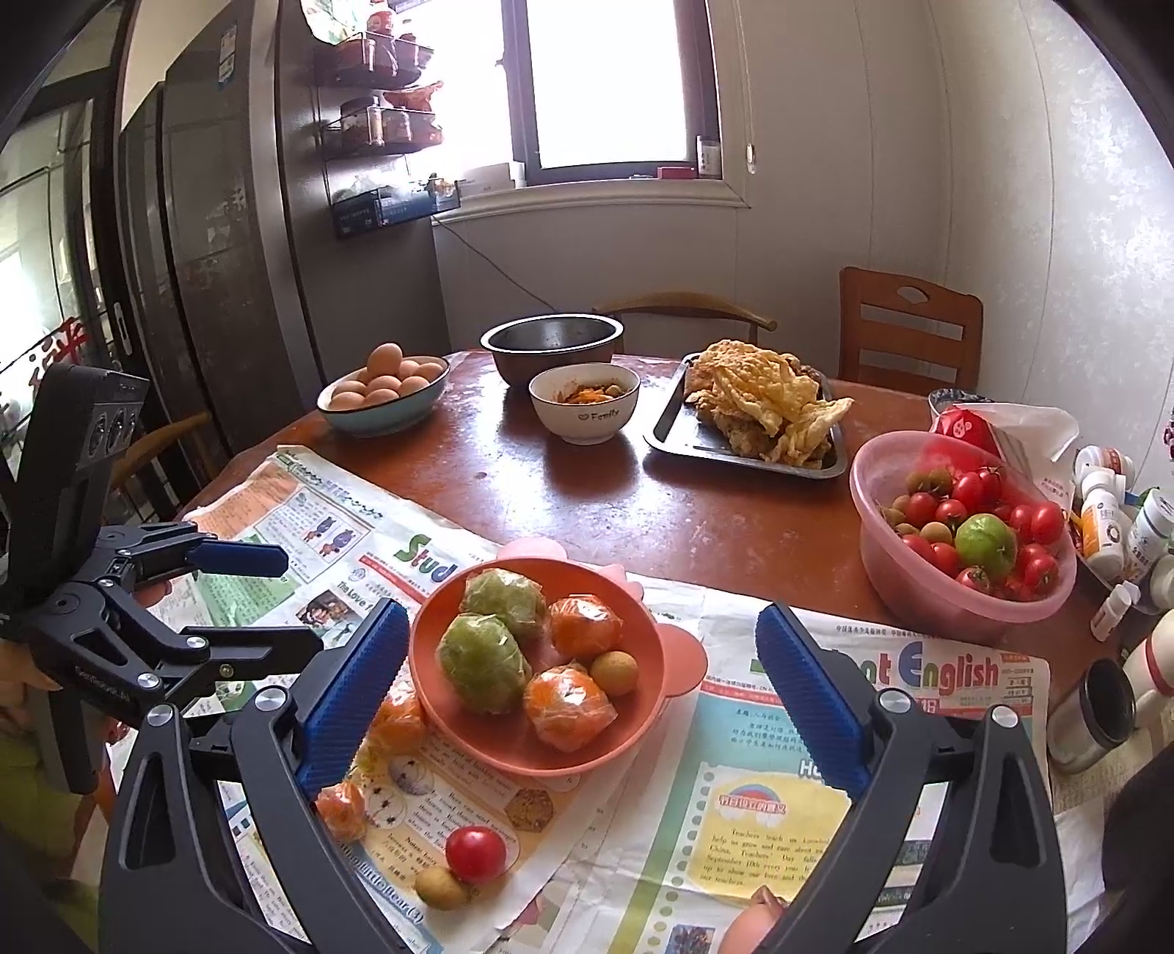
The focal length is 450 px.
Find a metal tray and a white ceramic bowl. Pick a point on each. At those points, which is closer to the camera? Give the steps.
Metal tray: at (679, 432), depth ≈ 47.6 cm
White ceramic bowl: at (577, 422), depth ≈ 42.8 cm
Depths: 42.8 < 47.6
Closer to the camera: white ceramic bowl
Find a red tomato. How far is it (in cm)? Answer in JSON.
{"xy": [475, 849], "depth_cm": 14.5}
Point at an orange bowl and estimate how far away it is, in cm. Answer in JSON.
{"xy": [670, 660], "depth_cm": 22.4}
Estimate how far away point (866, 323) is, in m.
0.855
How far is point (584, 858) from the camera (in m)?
0.158
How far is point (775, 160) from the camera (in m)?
0.863
